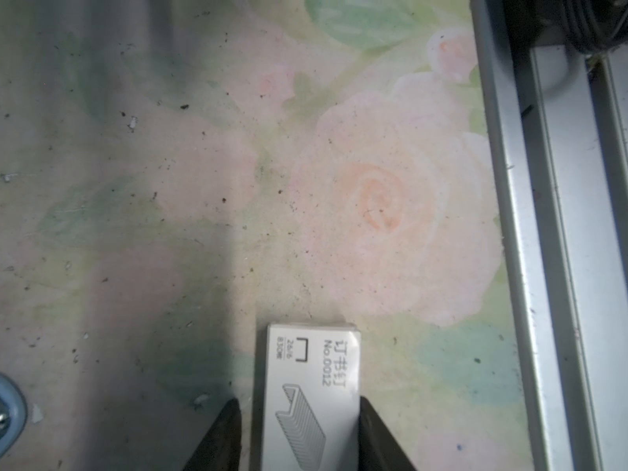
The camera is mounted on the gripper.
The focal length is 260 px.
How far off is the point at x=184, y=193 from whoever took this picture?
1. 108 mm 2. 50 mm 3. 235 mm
1

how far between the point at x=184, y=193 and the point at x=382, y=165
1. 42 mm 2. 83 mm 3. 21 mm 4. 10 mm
2

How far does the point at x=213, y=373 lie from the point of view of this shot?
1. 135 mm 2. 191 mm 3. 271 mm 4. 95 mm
4

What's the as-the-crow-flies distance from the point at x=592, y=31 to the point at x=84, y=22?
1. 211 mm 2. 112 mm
1

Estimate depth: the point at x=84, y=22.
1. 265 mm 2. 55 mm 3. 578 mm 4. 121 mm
4

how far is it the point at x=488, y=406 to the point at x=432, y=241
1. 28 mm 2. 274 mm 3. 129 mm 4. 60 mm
4

